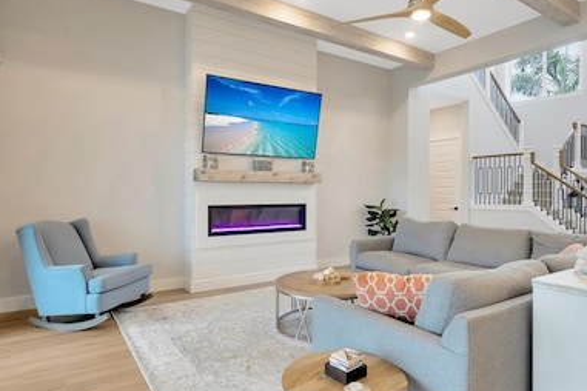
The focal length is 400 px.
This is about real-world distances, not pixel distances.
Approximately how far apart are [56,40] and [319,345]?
4.25 metres

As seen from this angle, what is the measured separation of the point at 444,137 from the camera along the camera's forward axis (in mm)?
8176

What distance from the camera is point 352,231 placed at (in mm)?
6840

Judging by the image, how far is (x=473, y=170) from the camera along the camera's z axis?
7.78m

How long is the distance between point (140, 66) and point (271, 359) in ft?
12.2

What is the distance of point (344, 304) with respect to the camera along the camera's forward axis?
6.87 feet

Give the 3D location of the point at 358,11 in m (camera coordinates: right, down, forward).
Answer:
(0.83, -2.32, 5.00)

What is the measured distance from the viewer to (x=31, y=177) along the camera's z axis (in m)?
4.33

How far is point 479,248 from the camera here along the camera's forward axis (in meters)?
4.04

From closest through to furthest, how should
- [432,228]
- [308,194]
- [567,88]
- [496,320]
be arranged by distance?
[496,320] < [432,228] < [308,194] < [567,88]

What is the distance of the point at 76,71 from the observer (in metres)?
4.52

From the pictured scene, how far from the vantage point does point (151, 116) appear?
195 inches

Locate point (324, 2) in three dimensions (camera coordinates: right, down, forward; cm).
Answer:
(39, -232, 479)

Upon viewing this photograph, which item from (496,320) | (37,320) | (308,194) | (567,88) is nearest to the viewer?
(496,320)

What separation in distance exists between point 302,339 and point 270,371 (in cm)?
58

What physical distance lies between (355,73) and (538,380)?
5861 mm

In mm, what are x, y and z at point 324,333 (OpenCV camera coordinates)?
(176, 749, 2182)

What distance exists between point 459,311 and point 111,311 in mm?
3656

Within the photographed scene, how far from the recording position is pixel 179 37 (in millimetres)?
5097

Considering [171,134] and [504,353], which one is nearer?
[504,353]

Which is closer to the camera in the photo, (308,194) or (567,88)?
(308,194)

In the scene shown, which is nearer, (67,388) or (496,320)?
(496,320)

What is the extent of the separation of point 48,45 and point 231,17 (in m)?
2.04
